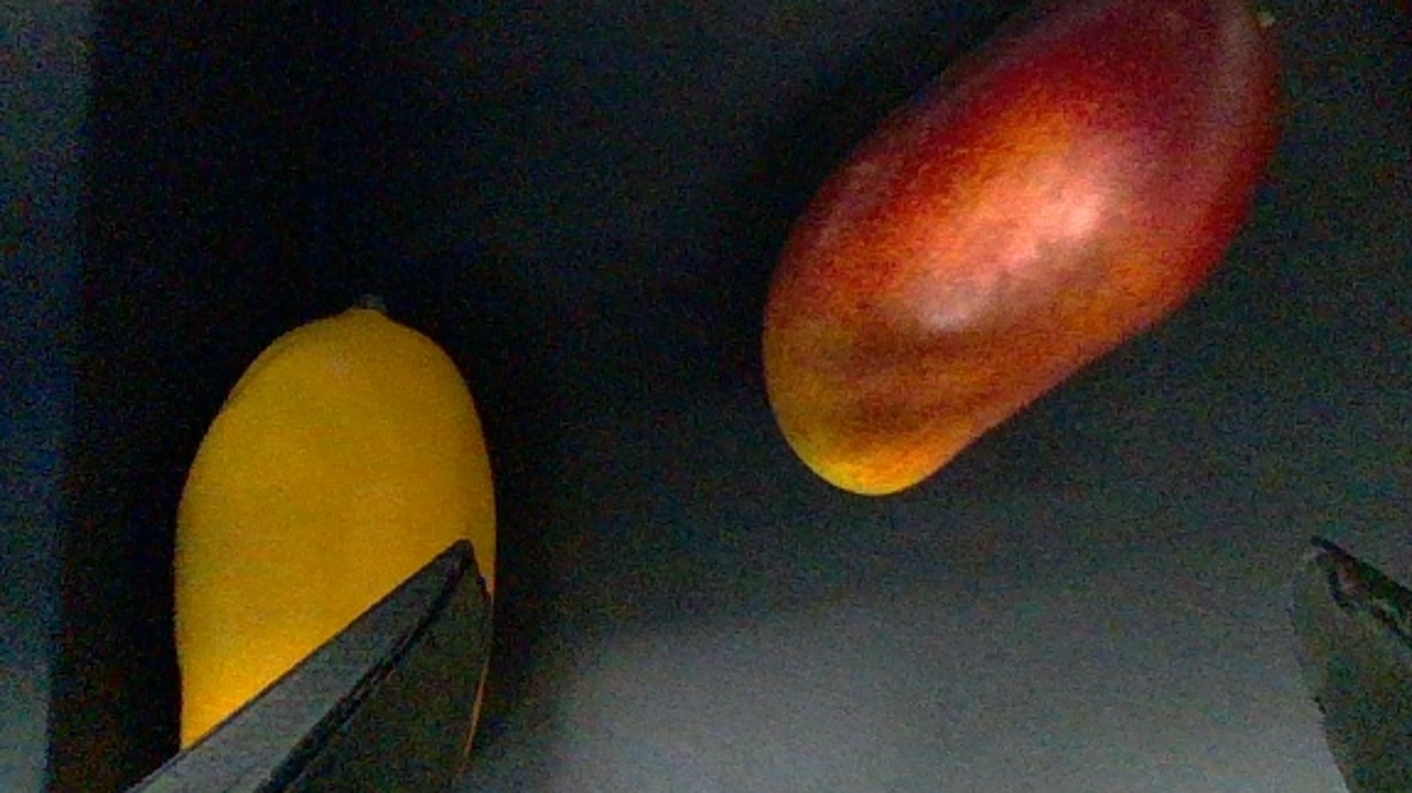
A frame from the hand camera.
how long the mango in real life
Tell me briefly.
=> 11 cm, roughly.
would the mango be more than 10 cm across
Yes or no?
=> no
